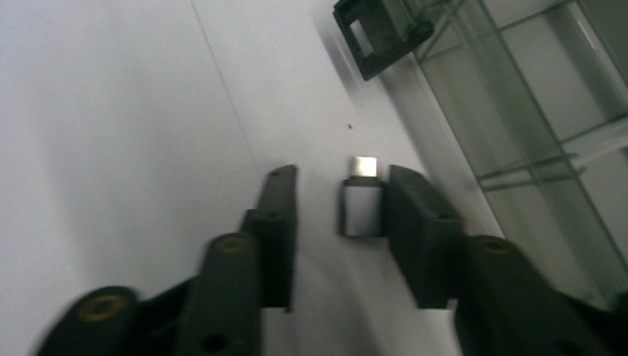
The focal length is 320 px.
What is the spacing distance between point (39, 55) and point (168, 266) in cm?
9.2

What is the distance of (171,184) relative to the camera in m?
0.112

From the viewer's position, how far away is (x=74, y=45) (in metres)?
0.119

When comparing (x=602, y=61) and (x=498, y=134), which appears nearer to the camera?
(x=498, y=134)

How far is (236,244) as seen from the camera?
0.222ft

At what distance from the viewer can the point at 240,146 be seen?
0.373ft

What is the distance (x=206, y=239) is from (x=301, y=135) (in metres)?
0.048

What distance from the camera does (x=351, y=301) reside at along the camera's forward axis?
10.7 centimetres

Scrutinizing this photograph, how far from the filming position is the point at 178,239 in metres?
0.110

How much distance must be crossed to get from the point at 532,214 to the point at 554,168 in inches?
0.84

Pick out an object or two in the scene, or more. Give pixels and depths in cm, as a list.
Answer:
- small silver adapter (362, 205): 9.4 cm

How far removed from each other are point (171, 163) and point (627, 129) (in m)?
0.159

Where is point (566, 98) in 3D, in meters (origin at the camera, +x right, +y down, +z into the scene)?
(0.090, -0.028, 0.114)

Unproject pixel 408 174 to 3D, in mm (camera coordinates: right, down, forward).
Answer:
(26, -1, 88)

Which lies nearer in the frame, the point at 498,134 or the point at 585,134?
the point at 498,134

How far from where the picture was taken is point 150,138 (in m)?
0.114

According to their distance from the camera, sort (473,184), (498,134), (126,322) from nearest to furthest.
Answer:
1. (126,322)
2. (498,134)
3. (473,184)

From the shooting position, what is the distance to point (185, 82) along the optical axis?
11.7 cm
